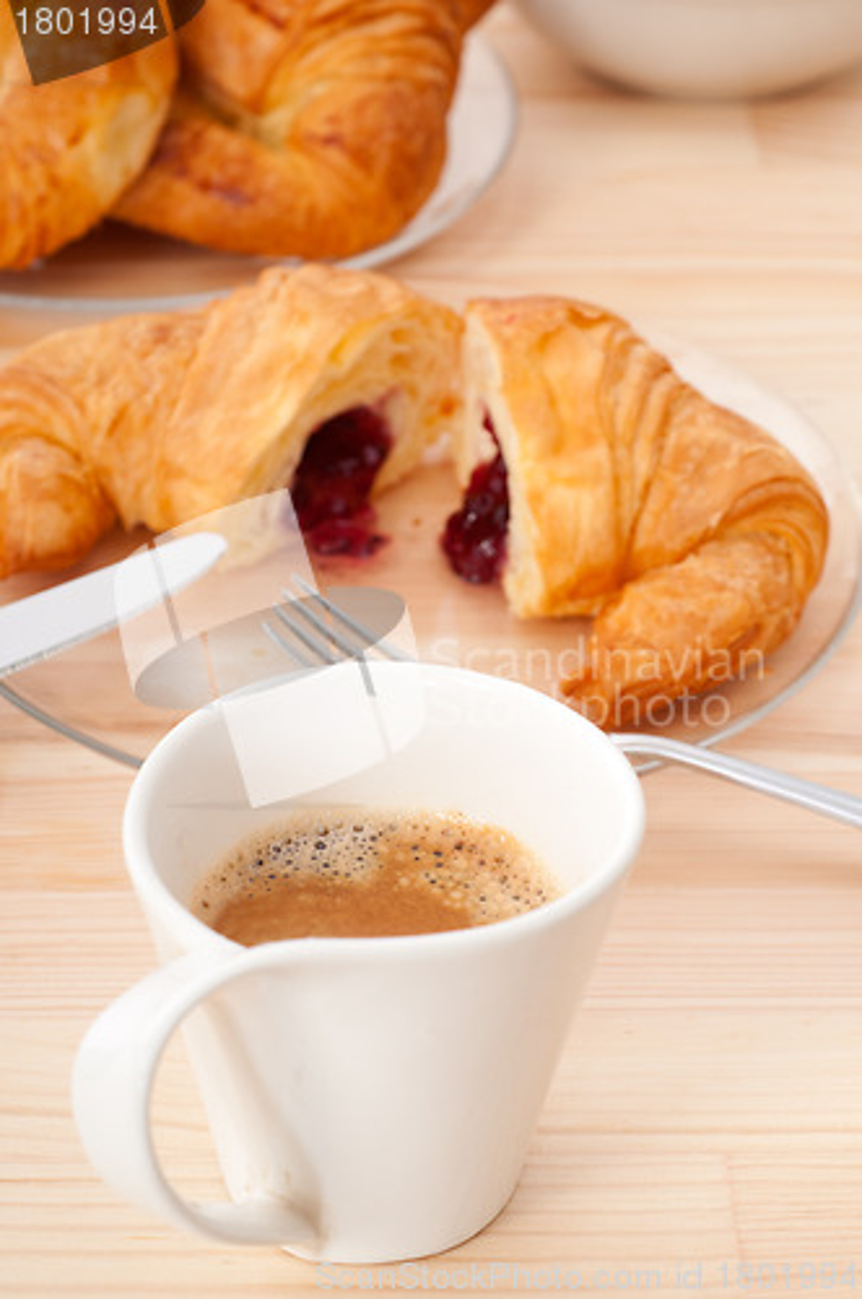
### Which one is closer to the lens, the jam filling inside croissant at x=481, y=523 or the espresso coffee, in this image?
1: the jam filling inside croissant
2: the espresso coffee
2: the espresso coffee

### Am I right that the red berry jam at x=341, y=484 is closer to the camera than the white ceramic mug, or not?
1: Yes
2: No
2: No

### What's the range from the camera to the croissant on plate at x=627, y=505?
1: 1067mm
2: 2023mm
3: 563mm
3: 563mm

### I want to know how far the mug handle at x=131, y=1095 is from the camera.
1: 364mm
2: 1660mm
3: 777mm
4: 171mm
1: 364mm

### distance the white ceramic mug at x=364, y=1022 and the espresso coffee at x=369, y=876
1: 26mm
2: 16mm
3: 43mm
3: 43mm

